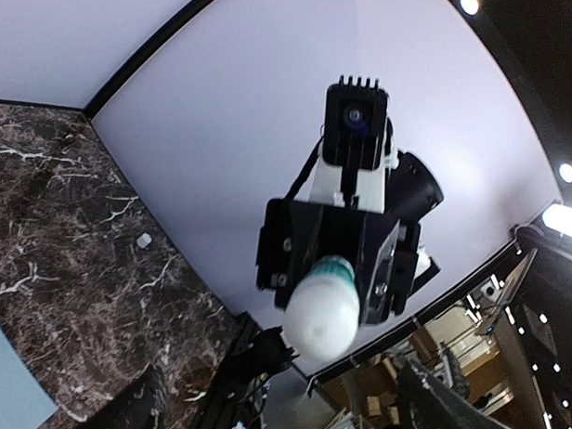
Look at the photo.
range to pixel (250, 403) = 0.581 metres
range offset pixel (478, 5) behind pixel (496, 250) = 1.070 metres
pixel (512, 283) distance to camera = 0.615 metres
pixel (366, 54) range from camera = 0.683 metres
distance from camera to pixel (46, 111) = 0.564 metres
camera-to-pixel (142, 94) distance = 0.763 metres
